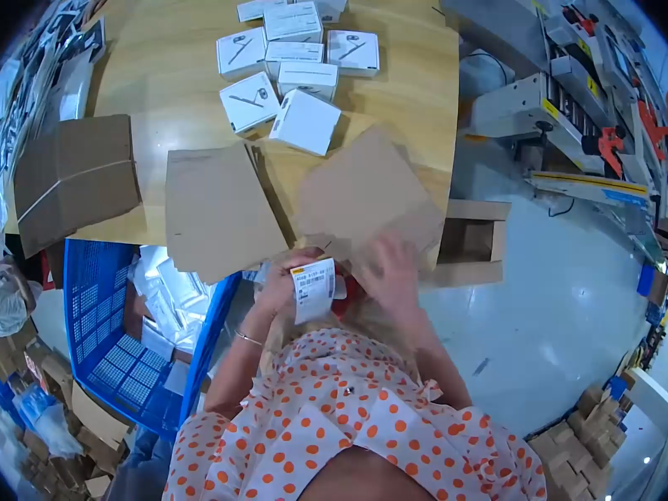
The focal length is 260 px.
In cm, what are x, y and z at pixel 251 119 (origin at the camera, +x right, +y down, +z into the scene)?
(-15.0, -24.2, 41.3)

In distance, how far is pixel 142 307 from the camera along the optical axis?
1.13 metres

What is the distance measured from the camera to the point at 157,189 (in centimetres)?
45.7

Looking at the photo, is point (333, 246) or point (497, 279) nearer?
point (333, 246)

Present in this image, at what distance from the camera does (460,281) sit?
1.16 m

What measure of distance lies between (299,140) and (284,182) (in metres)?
0.09

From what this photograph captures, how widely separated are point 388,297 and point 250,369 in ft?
0.84

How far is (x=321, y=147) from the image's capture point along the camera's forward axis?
1.439 feet

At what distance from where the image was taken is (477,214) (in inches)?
42.67

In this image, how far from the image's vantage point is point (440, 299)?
1.18 meters

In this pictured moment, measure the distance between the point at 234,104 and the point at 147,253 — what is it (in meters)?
1.00

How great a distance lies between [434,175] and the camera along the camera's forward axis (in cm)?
50.2

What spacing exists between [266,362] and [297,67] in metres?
0.58

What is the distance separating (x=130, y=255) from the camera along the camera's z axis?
1060 millimetres

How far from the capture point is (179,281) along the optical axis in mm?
1040

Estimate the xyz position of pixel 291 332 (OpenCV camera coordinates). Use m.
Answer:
(-0.092, 0.174, 0.525)

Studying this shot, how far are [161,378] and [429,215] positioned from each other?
1553 mm

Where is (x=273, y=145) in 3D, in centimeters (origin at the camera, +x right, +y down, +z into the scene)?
(-11.8, -20.5, 46.4)

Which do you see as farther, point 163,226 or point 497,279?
point 497,279

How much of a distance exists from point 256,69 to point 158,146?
10.77 inches
